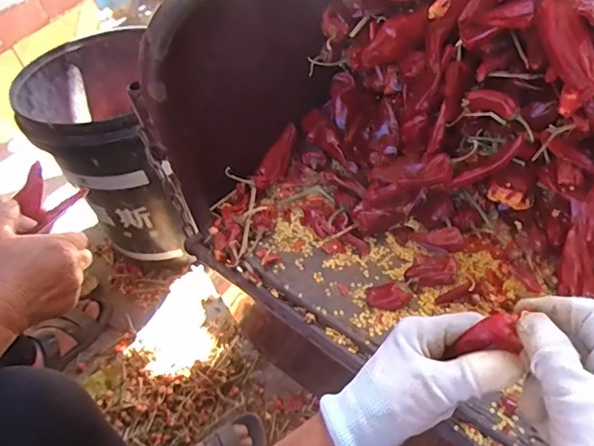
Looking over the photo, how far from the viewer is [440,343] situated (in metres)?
0.31

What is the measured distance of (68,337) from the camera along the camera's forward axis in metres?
0.95

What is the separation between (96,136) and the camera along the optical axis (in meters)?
0.74

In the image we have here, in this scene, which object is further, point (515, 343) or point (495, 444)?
point (495, 444)

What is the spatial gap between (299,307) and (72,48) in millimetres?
743

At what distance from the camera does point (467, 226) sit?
0.46m

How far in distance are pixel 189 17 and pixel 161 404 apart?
0.68 m

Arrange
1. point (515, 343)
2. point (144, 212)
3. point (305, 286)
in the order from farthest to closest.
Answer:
1. point (144, 212)
2. point (305, 286)
3. point (515, 343)

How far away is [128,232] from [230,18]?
585 mm

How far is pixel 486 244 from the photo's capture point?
0.45 meters

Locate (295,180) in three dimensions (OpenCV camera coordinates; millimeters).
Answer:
(1, -47, 544)

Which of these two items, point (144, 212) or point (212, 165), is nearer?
point (212, 165)

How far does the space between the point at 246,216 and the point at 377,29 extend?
23.2 cm

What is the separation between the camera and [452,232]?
1.424ft

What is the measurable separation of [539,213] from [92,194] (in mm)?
711

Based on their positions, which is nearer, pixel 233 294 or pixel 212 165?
pixel 212 165

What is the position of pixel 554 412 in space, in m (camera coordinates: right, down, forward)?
(0.140, 0.102, 0.246)

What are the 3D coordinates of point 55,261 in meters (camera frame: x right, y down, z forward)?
(-0.218, 0.035, 0.472)

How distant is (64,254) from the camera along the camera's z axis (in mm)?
479

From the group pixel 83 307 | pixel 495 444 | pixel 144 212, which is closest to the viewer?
pixel 495 444

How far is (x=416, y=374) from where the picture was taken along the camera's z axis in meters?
0.30

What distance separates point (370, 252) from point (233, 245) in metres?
0.14

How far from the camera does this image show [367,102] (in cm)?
53.5
